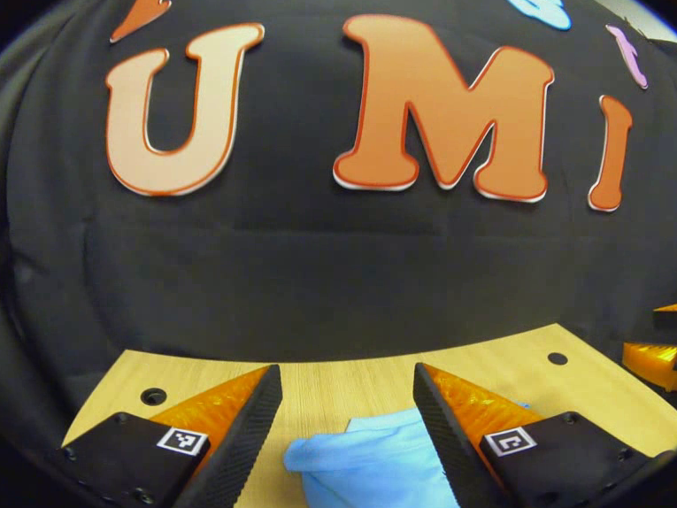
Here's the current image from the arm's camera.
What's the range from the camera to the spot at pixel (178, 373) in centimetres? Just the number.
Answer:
45.7
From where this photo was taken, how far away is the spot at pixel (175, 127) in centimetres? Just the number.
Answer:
33.3
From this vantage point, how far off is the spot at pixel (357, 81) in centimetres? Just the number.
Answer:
32.1
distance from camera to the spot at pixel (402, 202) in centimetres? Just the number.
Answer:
39.5
